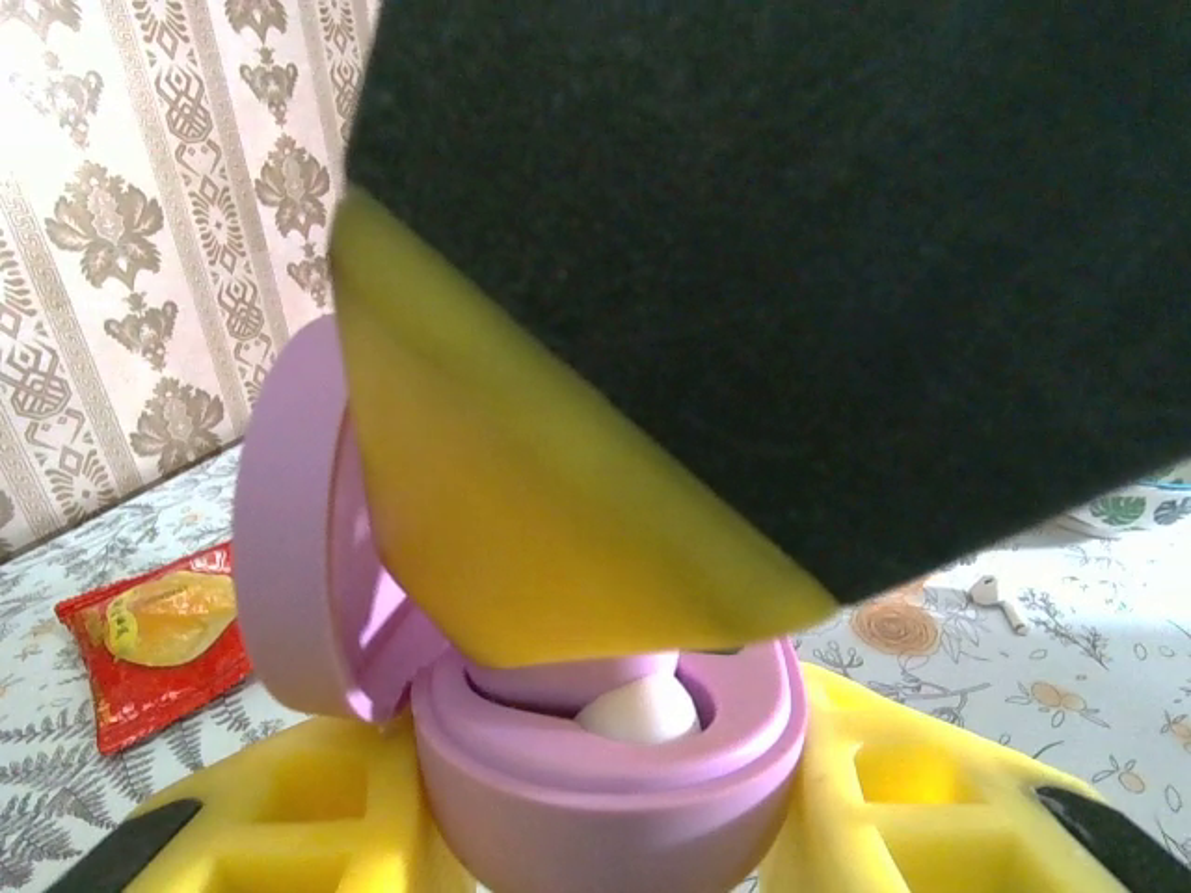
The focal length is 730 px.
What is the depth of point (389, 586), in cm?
8.6
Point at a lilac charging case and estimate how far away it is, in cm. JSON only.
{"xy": [544, 804], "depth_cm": 5.6}
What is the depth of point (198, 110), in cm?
46.7
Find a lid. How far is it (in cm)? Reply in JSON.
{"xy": [337, 640], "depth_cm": 5.6}
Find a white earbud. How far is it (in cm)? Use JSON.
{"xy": [646, 711], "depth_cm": 6.2}
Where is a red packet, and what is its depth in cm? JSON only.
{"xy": [159, 640], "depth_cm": 32.0}
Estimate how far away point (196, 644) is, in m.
0.322
